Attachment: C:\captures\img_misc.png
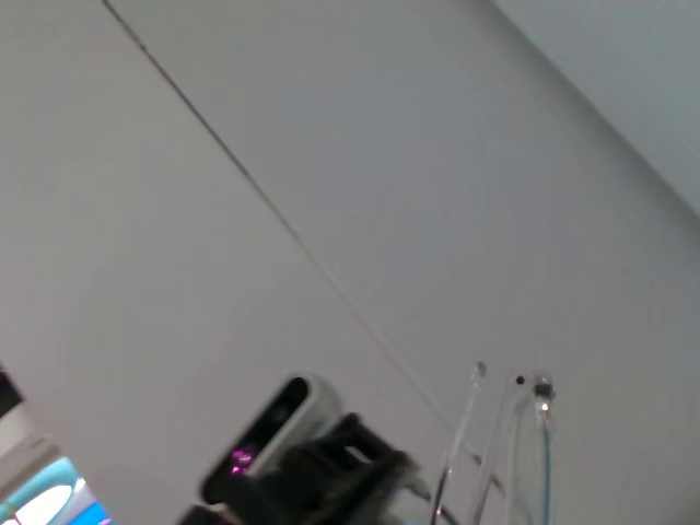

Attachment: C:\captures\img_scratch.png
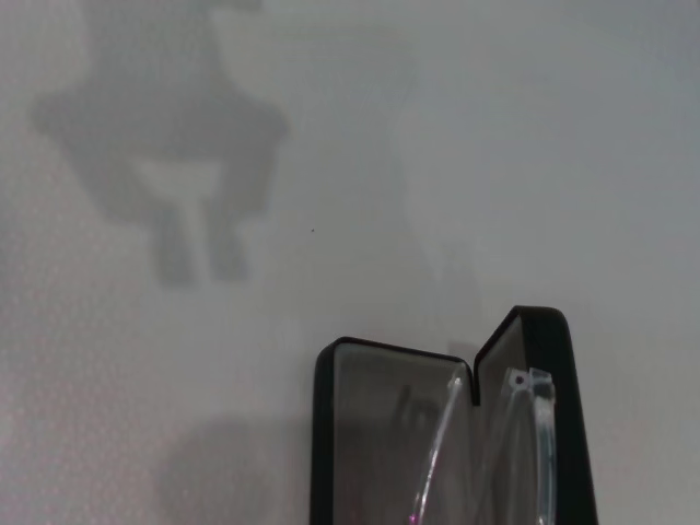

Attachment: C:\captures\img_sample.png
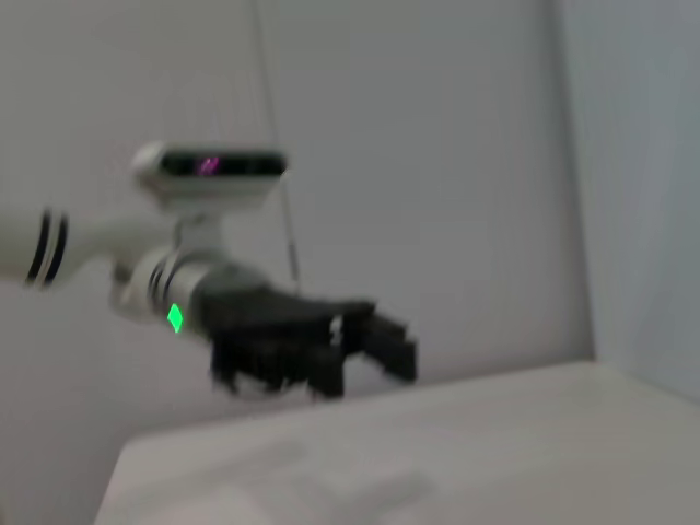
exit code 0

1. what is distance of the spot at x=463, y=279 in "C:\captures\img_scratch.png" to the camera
roughly 300 millimeters
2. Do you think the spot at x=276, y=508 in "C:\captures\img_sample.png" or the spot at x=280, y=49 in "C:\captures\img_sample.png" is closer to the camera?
the spot at x=276, y=508 in "C:\captures\img_sample.png"
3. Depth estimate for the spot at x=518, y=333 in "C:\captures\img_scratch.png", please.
roughly 207 millimeters
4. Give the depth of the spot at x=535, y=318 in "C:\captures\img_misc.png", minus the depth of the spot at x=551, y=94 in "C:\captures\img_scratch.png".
351 millimeters
